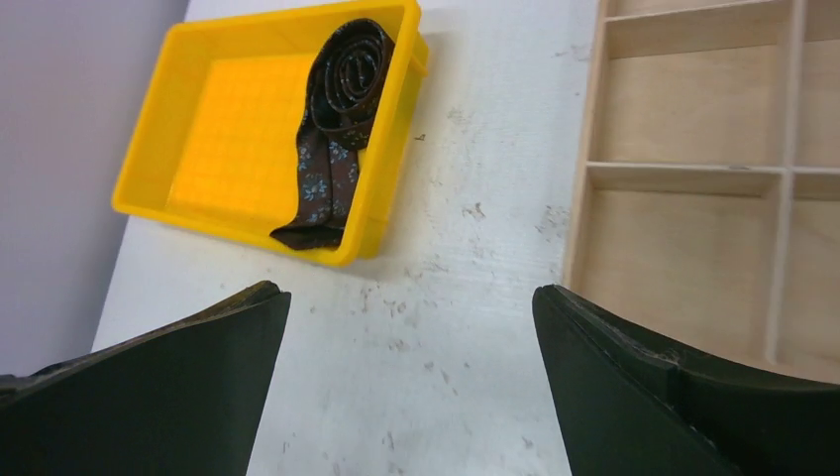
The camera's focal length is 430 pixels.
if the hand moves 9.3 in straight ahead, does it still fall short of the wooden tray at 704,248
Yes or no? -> No.
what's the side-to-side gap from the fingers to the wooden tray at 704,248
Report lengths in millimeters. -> It comes to 196 mm to the right.
